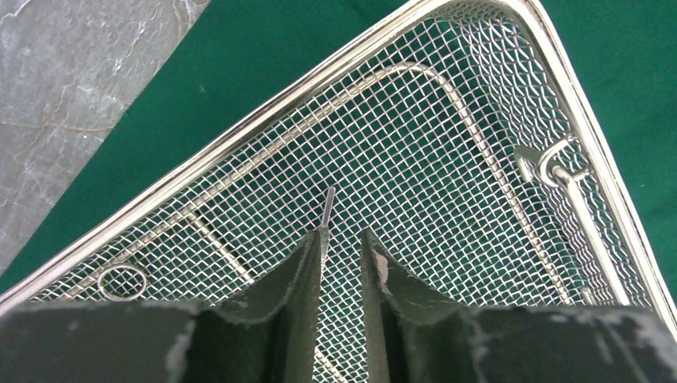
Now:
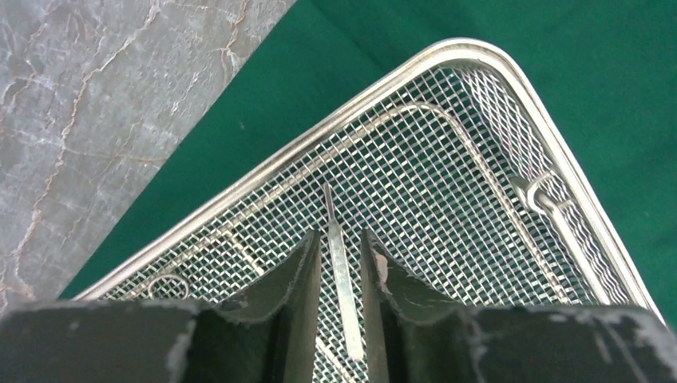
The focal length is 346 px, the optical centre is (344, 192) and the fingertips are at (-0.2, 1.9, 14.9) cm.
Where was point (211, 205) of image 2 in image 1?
[167, 181]
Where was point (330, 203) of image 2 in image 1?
[309, 179]
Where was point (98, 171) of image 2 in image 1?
[24, 145]
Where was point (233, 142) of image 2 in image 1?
[191, 108]
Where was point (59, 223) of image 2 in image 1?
out of view
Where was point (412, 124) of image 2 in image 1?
[401, 88]
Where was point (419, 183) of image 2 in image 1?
[408, 155]
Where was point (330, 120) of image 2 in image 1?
[308, 81]
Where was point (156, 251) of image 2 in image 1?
[103, 238]
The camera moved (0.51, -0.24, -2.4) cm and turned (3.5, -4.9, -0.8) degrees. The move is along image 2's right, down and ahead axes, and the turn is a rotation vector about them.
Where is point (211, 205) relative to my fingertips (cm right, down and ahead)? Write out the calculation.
Same point in image 1: (167, 181)
Lens distortion: small
With the camera's turn undone = (167, 181) rotated by (-3.5, 4.9, 0.8) degrees = (203, 200)
Disparity in x = 203 - 211 = -8 px, too small to triangulate
Depth: about 14.4 cm
Right of the camera = (x - centre x) * depth / focal length = (211 - 344) * 14.4 / 346 = -5.5 cm
Down from the camera = (y - centre y) * depth / focal length = (205 - 192) * 14.4 / 346 = 0.5 cm
From the fingertips = (right, down, depth) - fingertips = (-5.5, 0.5, 14.4) - (-0.2, 1.9, 14.9) = (-5.3, -1.4, -0.5) cm
Is that point where the fingertips would close? no
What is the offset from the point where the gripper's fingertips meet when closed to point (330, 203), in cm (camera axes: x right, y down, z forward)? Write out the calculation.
Same point in image 1: (309, 179)
Lens distortion: small
With the camera's turn undone = (309, 179) rotated by (-3.5, 4.9, 0.8) degrees = (339, 200)
Disparity in x = 339 - 330 = 9 px, too small to triangulate
Depth: about 20.8 cm
Right of the camera = (x - centre x) * depth / focal length = (330 - 344) * 20.8 / 346 = -0.8 cm
Down from the camera = (y - centre y) * depth / focal length = (203 - 192) * 20.8 / 346 = 0.7 cm
From the fingertips = (right, down, depth) - fingertips = (-0.8, 0.7, 20.8) - (-0.2, 1.9, 14.9) = (-0.6, -1.2, 5.9) cm
Is that point where the fingertips would close? no
